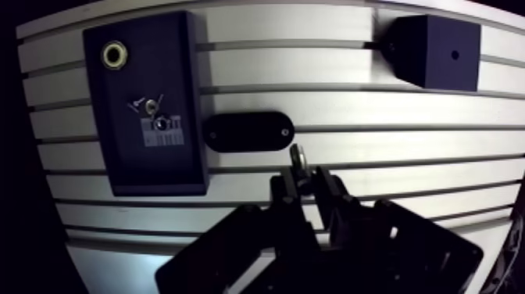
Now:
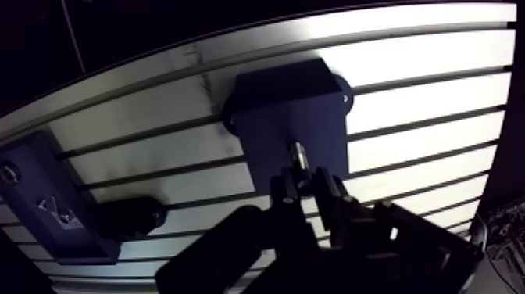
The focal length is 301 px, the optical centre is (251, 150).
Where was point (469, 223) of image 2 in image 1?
[511, 210]
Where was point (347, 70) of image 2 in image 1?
hidden
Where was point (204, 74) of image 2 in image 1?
[376, 8]
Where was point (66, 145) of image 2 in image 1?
[213, 36]
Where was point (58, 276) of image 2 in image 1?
[81, 229]
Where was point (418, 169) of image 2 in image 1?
[488, 135]
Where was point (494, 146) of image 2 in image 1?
out of view
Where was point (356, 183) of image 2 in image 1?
[449, 136]
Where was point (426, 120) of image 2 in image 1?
[495, 94]
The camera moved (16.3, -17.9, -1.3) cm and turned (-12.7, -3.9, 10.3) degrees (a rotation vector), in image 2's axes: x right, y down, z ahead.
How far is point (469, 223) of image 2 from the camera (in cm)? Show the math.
Same point in image 1: (511, 210)
Lens distortion: too large to triangulate
Estimated depth ≈ 37.6 cm
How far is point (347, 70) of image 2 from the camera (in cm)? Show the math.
Same point in image 1: hidden, so can't triangulate
Estimated depth ≈ 24.8 cm
